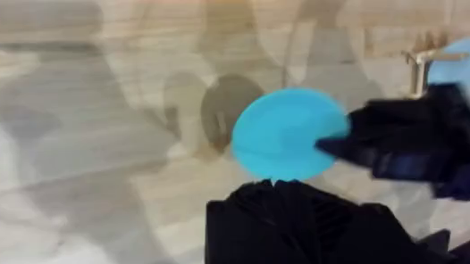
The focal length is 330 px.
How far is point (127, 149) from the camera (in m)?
0.37
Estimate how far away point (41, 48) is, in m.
0.31
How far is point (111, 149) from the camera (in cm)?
36.1
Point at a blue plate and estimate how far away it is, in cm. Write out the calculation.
Location: (295, 116)
Edges: (232, 134), (347, 134)
Apparent size = 347 - 232 = 115 px
Actual size ≈ 11.1 cm
Depth = focal length · actual size / apparent size = 330 · 11.1 / 115 = 31.9 cm
